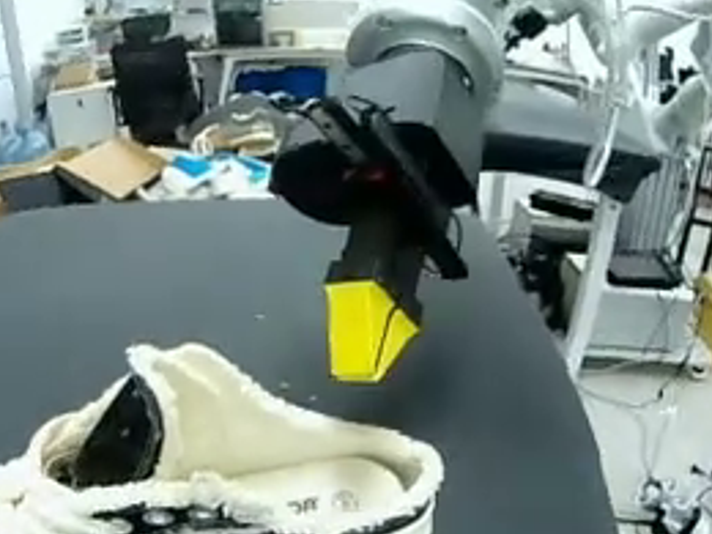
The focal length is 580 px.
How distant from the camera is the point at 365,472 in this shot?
27.1 centimetres

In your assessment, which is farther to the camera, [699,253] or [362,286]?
[699,253]

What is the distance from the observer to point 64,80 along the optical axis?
12.887 ft

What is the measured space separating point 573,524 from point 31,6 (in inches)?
204.86

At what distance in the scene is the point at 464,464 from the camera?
332 millimetres

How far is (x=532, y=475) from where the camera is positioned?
1.070 ft

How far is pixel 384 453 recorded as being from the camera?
273 mm

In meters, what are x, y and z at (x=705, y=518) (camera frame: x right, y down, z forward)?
(0.963, 0.567, 1.223)

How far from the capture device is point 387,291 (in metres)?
0.254

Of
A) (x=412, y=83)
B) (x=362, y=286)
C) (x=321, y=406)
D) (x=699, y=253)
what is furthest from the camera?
(x=699, y=253)

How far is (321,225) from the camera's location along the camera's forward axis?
66.7cm

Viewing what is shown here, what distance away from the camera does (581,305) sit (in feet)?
5.203

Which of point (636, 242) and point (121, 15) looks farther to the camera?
point (121, 15)

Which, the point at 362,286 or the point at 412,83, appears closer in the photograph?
the point at 362,286

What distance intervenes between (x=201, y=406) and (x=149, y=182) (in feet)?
4.757

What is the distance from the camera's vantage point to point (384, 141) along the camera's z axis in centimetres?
26.1

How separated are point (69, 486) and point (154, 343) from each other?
9.46 inches

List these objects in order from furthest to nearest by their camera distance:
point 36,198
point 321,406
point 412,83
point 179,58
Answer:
1. point 179,58
2. point 36,198
3. point 321,406
4. point 412,83

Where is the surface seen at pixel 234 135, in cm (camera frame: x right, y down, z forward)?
(-32.1, -37.4, 157.0)

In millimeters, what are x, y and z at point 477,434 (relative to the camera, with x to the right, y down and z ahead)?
(81, 103, 358)

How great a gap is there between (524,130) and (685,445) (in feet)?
3.367

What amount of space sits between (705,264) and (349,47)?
7.634ft

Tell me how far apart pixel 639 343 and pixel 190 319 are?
1680 mm
